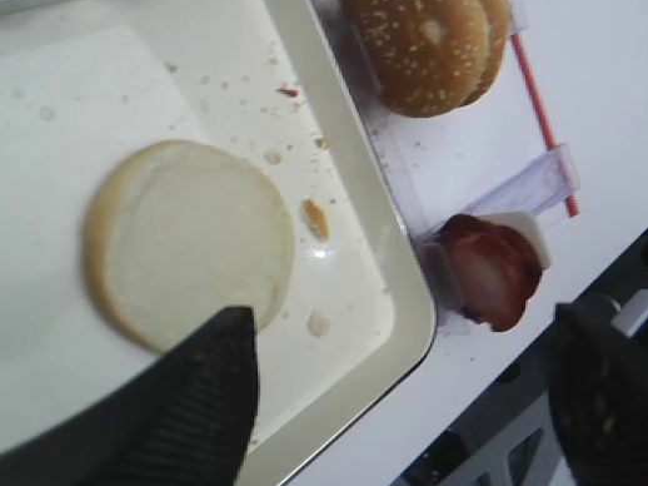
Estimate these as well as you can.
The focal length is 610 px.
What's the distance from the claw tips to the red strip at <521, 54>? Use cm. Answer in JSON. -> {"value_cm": 35.5}
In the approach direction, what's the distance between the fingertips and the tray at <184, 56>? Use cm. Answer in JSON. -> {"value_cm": 18.0}
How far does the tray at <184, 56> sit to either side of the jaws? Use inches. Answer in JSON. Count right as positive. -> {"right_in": -3.8}
